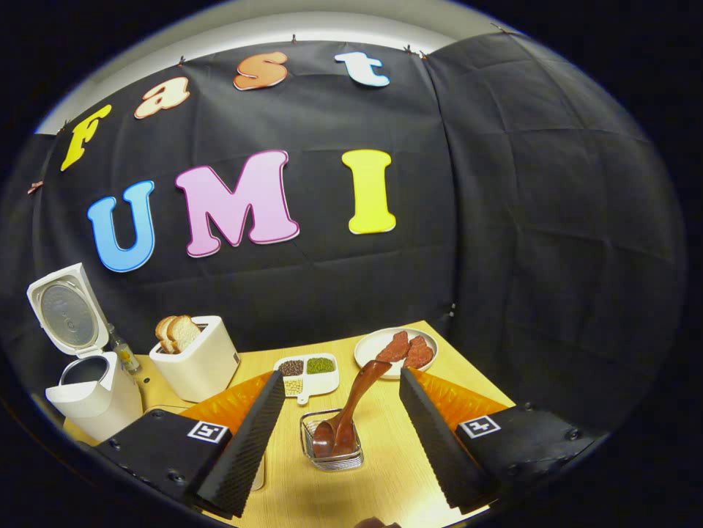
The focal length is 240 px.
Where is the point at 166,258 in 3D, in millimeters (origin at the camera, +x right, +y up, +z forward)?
(-576, 24, 574)

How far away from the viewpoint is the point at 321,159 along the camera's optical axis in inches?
26.62

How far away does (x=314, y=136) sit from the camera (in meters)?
0.654

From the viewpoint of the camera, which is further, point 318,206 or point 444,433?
point 318,206

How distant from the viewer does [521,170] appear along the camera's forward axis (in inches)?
23.50

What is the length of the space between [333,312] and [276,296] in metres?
0.201

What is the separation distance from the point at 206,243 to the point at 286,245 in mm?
254

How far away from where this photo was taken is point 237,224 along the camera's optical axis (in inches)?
24.99

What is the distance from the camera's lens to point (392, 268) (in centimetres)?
81.8

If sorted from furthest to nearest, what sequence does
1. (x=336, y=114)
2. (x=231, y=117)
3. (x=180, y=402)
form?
(x=336, y=114) > (x=231, y=117) > (x=180, y=402)

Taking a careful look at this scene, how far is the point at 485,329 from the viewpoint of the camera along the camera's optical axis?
2.670 ft

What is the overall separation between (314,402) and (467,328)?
75.3cm

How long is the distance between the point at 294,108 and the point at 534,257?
980mm

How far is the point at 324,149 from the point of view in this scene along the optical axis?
67.2cm

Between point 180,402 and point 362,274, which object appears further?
point 362,274

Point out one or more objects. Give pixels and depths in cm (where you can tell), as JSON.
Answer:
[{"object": "cooker", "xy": [89, 389]}, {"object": "spoon", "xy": [349, 406]}, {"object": "toaster", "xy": [195, 358], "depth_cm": 36.2}, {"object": "table", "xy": [381, 477]}, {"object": "holder", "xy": [346, 462]}]

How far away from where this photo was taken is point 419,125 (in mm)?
757

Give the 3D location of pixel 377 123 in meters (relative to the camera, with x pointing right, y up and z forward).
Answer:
(0.100, 0.572, 0.707)
